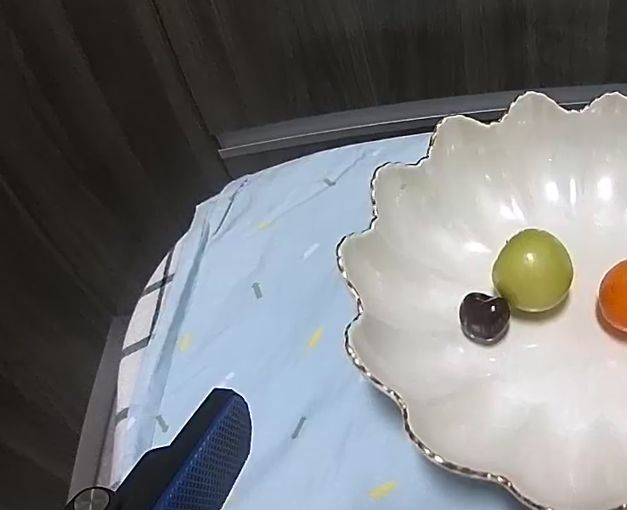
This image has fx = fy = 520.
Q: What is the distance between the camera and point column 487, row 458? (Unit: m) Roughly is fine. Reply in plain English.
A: Along the camera's viewing axis, point column 487, row 458 is 0.22 meters out.
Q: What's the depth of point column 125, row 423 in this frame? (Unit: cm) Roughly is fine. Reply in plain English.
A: The range from the camera to point column 125, row 423 is 34 centimeters.
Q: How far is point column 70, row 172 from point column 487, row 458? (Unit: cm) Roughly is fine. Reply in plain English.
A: The Euclidean distance from point column 70, row 172 to point column 487, row 458 measures 69 centimeters.
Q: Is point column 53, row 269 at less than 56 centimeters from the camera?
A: no
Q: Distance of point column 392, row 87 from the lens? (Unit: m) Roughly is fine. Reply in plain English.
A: From the lens, point column 392, row 87 is about 0.56 meters away.
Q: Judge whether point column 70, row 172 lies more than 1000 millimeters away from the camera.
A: no
